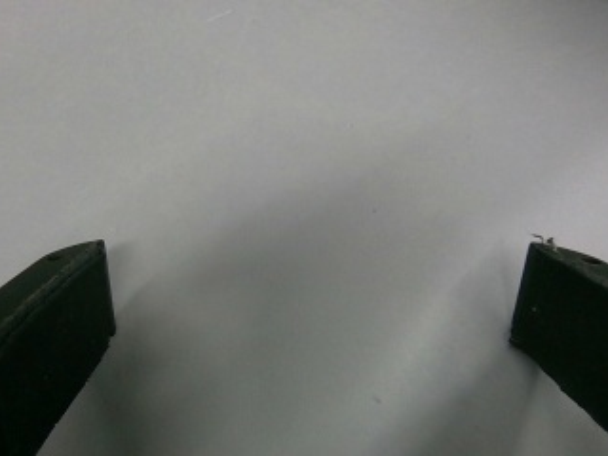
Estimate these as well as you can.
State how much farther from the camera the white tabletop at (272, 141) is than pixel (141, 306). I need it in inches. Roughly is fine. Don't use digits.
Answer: One inch.
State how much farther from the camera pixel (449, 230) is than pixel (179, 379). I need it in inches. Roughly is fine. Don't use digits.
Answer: One inch.
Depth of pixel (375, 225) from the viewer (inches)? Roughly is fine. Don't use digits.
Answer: Five inches.
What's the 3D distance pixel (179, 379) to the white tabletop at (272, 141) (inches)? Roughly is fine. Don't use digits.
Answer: Three inches.
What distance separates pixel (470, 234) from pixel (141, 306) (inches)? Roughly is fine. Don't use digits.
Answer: Four inches.
